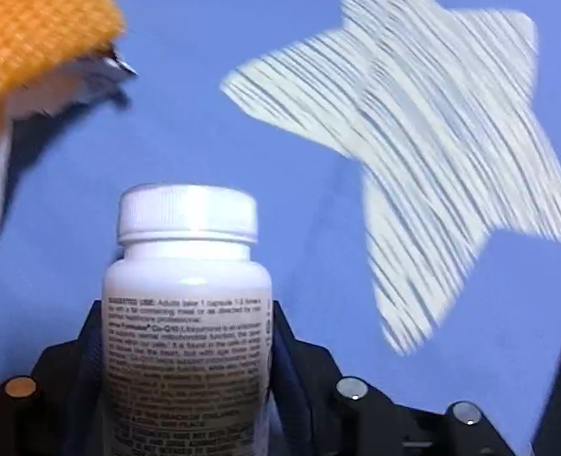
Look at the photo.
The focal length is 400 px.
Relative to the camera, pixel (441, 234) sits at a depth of 17 cm.
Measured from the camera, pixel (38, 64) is 10 cm away.
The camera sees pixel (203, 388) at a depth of 9 cm.
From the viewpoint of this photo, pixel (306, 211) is 16 cm away.
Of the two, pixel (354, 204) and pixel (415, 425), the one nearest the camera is pixel (415, 425).
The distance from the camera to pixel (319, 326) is 16 cm.
